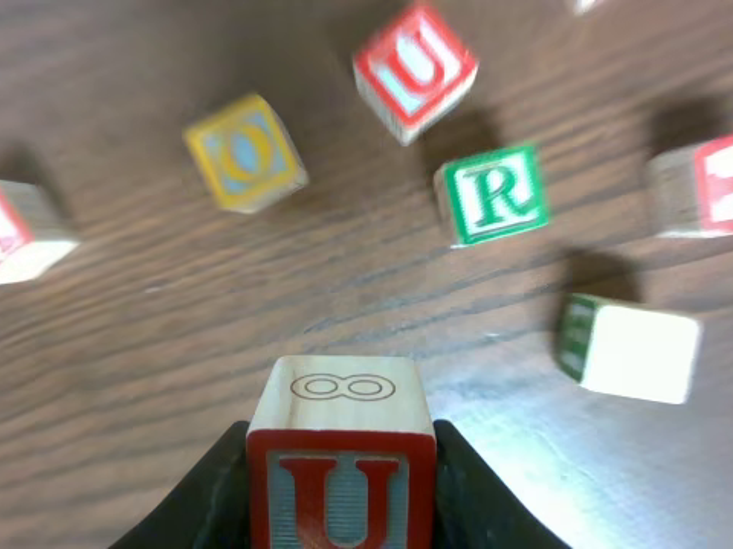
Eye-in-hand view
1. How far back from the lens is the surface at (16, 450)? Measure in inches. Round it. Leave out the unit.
8
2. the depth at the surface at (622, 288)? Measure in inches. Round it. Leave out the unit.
8
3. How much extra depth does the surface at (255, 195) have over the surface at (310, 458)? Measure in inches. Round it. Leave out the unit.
4
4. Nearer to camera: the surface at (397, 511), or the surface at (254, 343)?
surface at (397, 511)
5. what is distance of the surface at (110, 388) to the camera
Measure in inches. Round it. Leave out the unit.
8
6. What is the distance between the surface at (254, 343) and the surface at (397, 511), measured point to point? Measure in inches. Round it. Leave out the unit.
5
